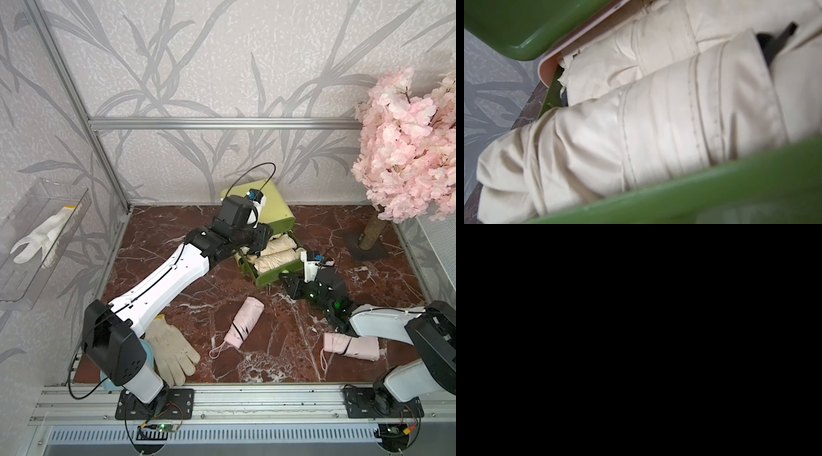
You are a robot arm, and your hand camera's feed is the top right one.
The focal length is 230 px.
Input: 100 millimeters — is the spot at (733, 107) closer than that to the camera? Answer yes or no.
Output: yes
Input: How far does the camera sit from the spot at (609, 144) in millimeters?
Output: 81 millimeters
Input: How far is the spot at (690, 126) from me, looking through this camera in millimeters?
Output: 67 millimeters
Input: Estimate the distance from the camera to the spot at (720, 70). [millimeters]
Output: 69 millimeters
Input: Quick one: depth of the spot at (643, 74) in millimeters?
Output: 113 millimeters
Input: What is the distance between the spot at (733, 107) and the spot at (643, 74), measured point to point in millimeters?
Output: 58 millimeters
